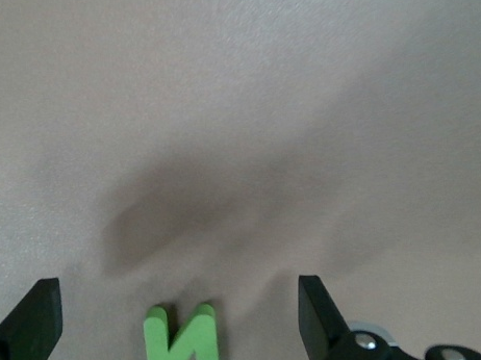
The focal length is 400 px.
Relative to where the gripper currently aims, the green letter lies 7 mm right and 21 mm down.
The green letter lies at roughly 162 mm from the camera.
